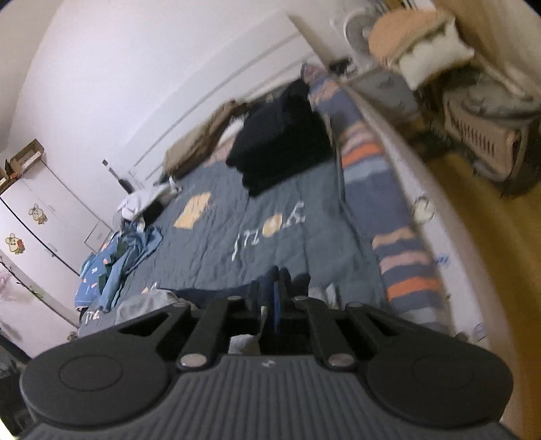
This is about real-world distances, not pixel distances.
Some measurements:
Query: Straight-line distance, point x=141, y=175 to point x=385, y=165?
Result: 2.13m
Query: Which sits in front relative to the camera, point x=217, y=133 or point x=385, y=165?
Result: Point x=385, y=165
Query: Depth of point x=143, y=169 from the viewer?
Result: 1.98m
